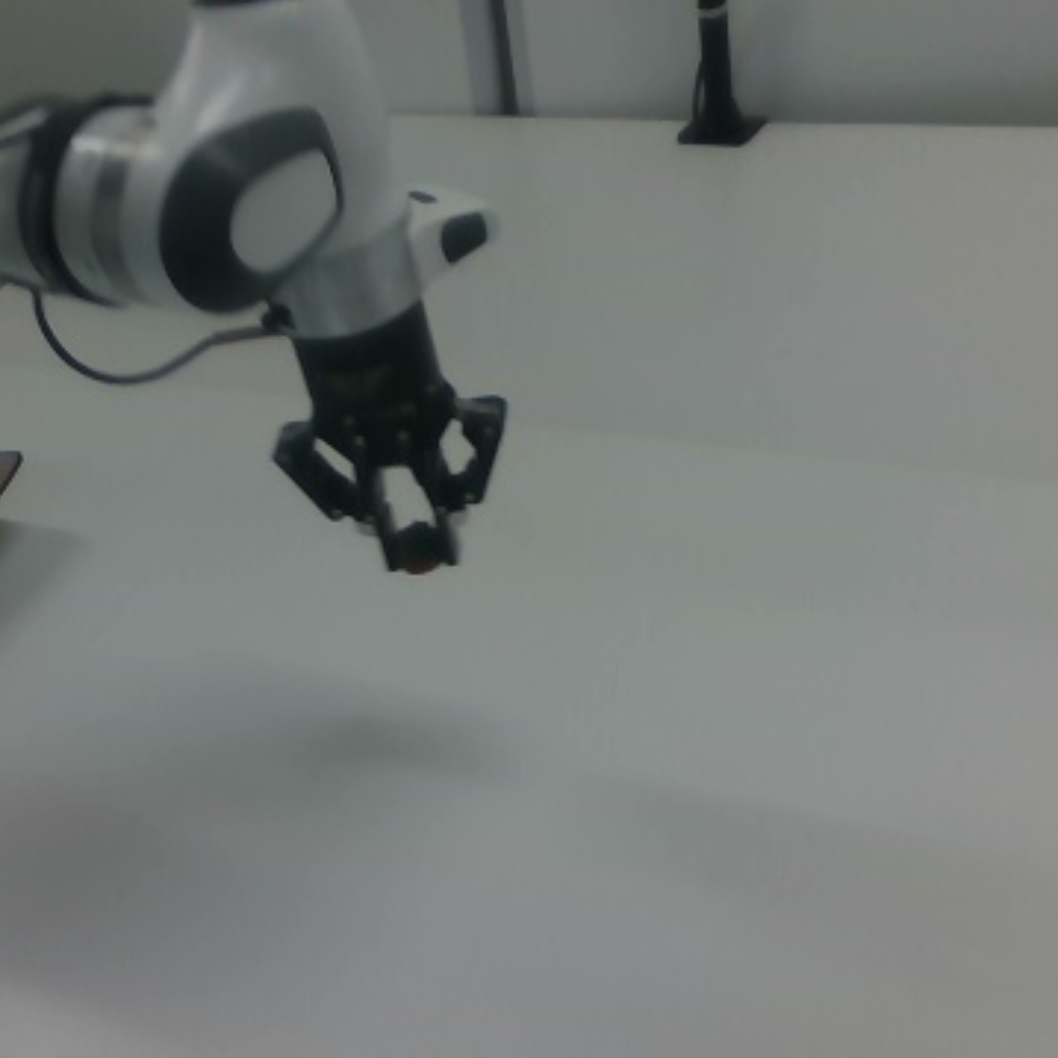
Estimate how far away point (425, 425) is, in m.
0.987
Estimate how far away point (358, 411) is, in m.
0.956
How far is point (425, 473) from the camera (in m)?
0.999
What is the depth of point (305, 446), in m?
1.017
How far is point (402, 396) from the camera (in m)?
0.954
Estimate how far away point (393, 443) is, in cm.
99.7
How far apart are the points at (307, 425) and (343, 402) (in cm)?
6.0
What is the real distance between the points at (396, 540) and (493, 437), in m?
0.105
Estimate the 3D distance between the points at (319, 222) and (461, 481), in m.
0.227
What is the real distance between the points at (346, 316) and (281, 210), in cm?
10.4
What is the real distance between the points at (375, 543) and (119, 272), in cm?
28.2
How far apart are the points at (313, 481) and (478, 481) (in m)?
0.095
